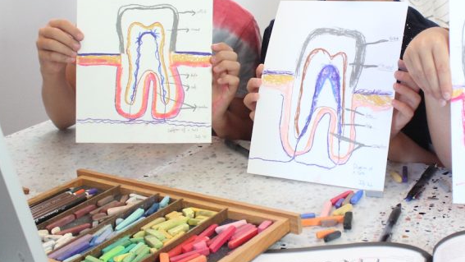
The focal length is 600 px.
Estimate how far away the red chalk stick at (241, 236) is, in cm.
70.1
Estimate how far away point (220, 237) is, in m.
0.706
